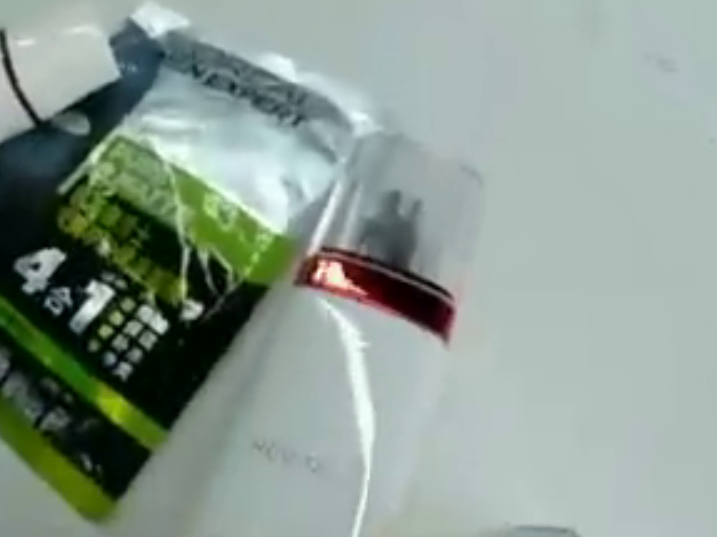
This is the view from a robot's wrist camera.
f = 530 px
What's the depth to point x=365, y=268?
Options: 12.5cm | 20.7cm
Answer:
12.5cm
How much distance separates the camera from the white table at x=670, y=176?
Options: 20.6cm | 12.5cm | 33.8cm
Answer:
20.6cm
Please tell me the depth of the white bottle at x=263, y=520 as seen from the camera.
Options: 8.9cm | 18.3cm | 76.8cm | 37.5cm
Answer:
8.9cm
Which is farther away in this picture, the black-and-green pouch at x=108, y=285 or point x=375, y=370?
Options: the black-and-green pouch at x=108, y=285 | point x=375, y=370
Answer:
the black-and-green pouch at x=108, y=285
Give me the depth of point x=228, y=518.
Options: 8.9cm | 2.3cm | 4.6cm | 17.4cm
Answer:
8.9cm
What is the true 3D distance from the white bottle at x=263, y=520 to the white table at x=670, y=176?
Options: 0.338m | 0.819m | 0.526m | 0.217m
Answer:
0.217m
